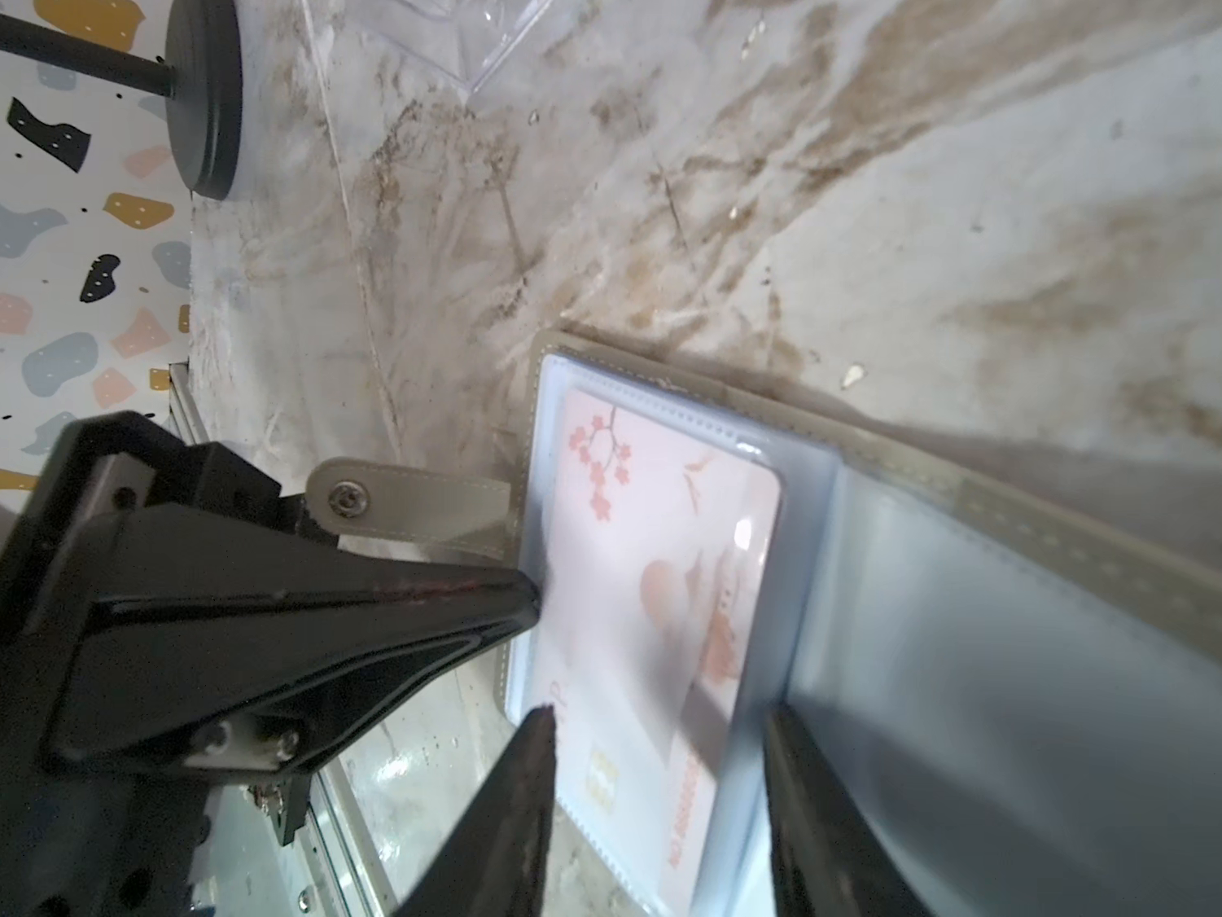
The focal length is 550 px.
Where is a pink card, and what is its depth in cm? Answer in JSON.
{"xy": [664, 507], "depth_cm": 10.0}
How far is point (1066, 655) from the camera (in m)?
0.070
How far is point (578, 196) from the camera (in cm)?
12.8
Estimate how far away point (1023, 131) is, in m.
0.071
